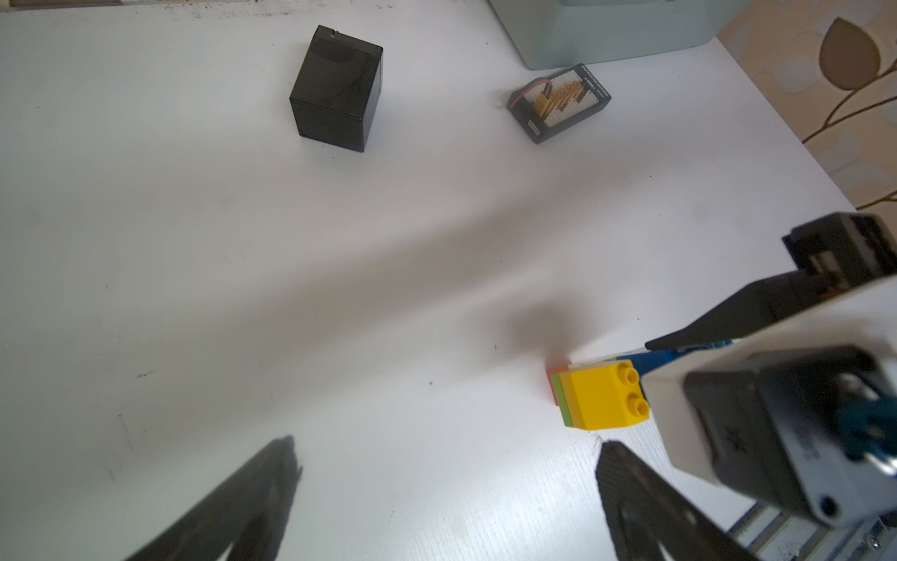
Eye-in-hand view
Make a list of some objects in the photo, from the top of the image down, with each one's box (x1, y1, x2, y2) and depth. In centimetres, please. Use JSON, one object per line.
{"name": "grey plastic container", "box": [490, 0, 750, 69], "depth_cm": 39.0}
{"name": "black box", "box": [290, 26, 383, 152], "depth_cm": 29.9}
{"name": "black box", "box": [507, 64, 611, 144], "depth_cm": 42.2}
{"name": "yellow toy block", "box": [560, 360, 649, 431], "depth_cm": 19.1}

